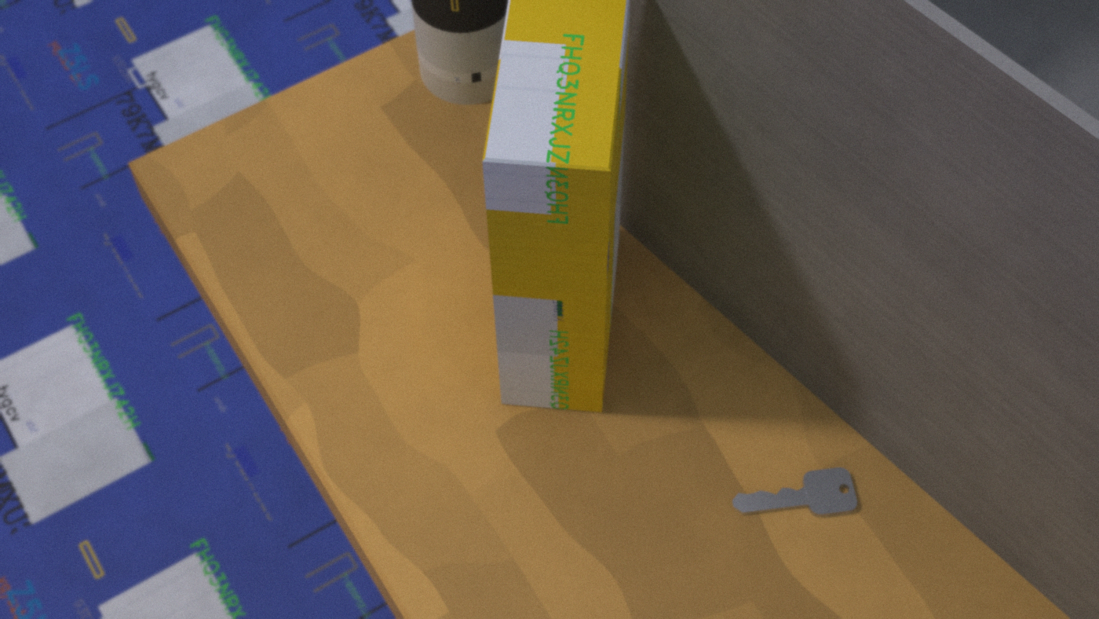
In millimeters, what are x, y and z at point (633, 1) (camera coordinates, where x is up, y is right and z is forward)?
(109, 30, 542)

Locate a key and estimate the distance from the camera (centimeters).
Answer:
[810, 496], 58.8 centimeters

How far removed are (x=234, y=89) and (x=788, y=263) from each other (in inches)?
43.40

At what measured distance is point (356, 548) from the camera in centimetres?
60.2

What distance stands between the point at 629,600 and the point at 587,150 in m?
0.18

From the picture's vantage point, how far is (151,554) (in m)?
1.30

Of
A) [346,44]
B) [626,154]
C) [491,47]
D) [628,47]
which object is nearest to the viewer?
[628,47]

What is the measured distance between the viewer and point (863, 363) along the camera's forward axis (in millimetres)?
570

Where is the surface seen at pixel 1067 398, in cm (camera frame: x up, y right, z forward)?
(-2.8, 16.3, 48.4)

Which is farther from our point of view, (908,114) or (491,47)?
(491,47)

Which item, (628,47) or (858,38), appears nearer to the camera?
(858,38)

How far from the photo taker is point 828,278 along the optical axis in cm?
55.3

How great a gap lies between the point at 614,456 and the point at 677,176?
0.367 feet

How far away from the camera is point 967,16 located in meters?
0.72

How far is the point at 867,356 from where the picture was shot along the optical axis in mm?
565

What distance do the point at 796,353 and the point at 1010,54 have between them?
20.2 centimetres

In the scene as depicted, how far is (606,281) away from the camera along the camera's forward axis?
53.0cm

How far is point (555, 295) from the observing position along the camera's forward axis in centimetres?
54.1
